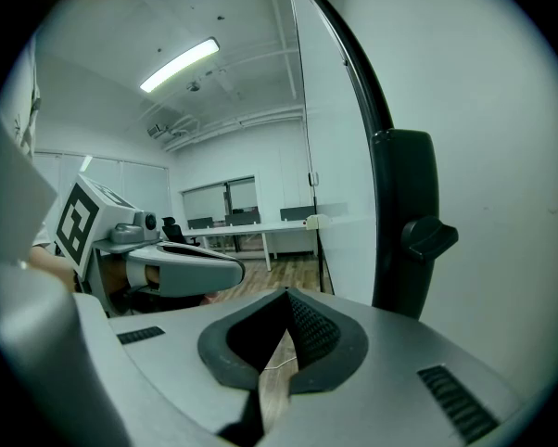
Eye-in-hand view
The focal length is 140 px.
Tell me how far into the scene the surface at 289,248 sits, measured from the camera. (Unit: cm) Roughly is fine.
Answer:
286 cm
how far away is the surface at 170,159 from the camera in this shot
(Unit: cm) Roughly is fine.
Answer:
300 cm
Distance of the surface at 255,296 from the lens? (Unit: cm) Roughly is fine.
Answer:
10 cm
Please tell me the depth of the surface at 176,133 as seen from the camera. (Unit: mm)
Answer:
2640 mm
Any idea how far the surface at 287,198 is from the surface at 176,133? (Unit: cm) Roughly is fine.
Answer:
321 cm
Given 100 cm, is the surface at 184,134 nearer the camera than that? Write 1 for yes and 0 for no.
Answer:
0
